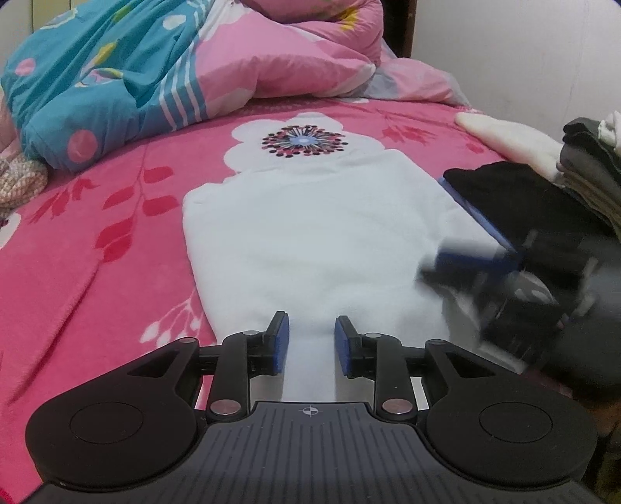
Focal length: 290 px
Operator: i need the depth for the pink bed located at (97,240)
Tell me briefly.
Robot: Roughly 9.8 inches.
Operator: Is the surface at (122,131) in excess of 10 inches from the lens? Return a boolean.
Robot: True
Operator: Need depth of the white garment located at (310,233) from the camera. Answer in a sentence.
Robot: It's 8.0 inches away.
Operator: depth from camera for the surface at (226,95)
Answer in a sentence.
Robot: The depth is 17.7 inches.
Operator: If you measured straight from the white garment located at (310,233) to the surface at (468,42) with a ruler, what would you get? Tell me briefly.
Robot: Around 73.9 inches.
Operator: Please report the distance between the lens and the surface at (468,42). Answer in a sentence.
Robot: The camera is 47.6 inches from the surface at (468,42).
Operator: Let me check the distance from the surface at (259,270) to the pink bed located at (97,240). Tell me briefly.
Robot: Just about 8.3 inches.
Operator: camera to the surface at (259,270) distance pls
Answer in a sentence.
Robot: It's 7.0 inches away.
